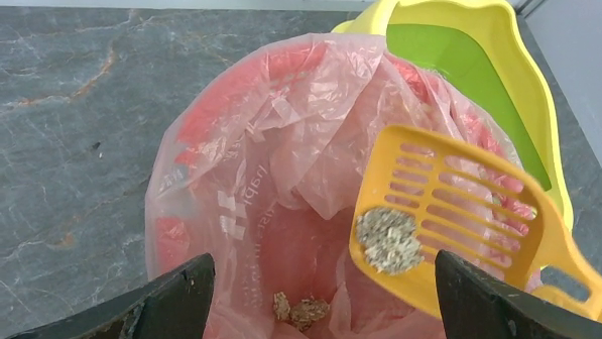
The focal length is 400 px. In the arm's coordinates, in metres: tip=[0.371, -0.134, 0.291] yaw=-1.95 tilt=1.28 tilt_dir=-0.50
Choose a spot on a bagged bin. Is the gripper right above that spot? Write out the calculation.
Bagged bin: at (258, 171)
Spot straight below the gripper: (227, 334)
Gap right in the picture ≈ -0.003 m
Gap up in the picture ≈ 0.110 m
Picture right, in the arm's axes = (cos(yaw), sin(yaw)) = (cos(-1.95), sin(-1.95)) = (-0.370, -0.929)
Picture up, in the arm's axes = (-sin(yaw), cos(yaw)) = (0.929, -0.370)
Move = gap right × picture right + gap up × picture up = -0.003 × (-0.370, -0.929) + 0.110 × (0.929, -0.370) = (0.103, -0.038) m
New position = tip + move = (0.371, -0.134) + (0.103, -0.038) = (0.474, -0.172) m
Length of the move = √(0.103² + (-0.038)²) = 0.110 m
Lined up (within 0.02 m)? 0.110 ≥ 0.02, so no
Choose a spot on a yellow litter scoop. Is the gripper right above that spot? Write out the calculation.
Yellow litter scoop: at (417, 176)
Spot straight below the gripper: (227, 334)
Gap right in the picture ≈ 0.075 m
Gap up in the picture ≈ 0.070 m
Picture right, in the arm's axes = (cos(yaw), sin(yaw)) = (cos(-1.95), sin(-1.95)) = (-0.370, -0.929)
Picture up, in the arm's axes = (-sin(yaw), cos(yaw)) = (0.929, -0.370)
Move = gap right × picture right + gap up × picture up = 0.075 × (-0.370, -0.929) + 0.070 × (0.929, -0.370) = (0.037, -0.096) m
New position = tip + move = (0.371, -0.134) + (0.037, -0.096) = (0.408, -0.230) m
Length of the move = √(0.037² + (-0.096)²) = 0.103 m
Lined up (within 0.02 m)? 0.103 ≥ 0.02, so no
